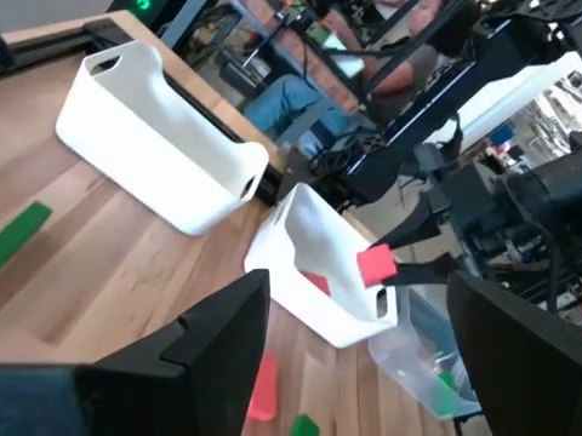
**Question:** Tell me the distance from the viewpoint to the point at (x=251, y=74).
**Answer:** 97.0 inches.

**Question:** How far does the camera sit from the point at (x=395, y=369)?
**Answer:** 21.4 inches.

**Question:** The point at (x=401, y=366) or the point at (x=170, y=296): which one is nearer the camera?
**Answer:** The point at (x=170, y=296).

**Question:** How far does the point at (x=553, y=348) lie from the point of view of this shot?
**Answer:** 2.4 inches.

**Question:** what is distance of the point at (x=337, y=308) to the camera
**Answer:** 18.1 inches.

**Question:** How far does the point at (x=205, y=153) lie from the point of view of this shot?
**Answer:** 20.6 inches.

